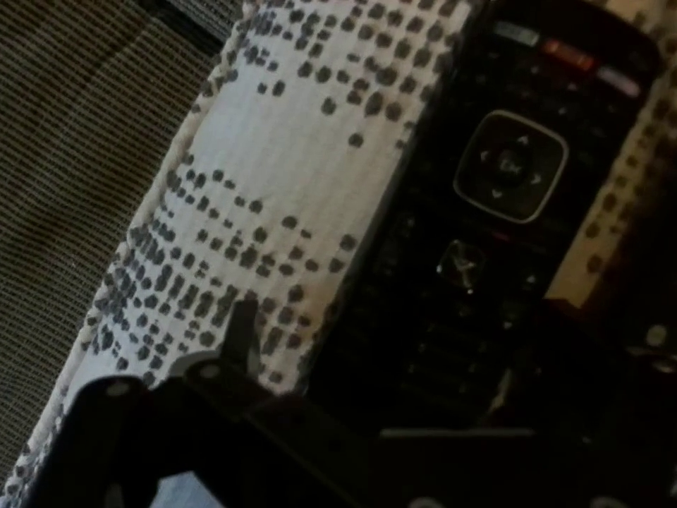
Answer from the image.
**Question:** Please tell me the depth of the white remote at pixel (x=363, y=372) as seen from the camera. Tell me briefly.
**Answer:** This image doesn't seem to have a white remote in it.

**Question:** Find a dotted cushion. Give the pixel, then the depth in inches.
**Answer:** (x=300, y=162), 6.5in

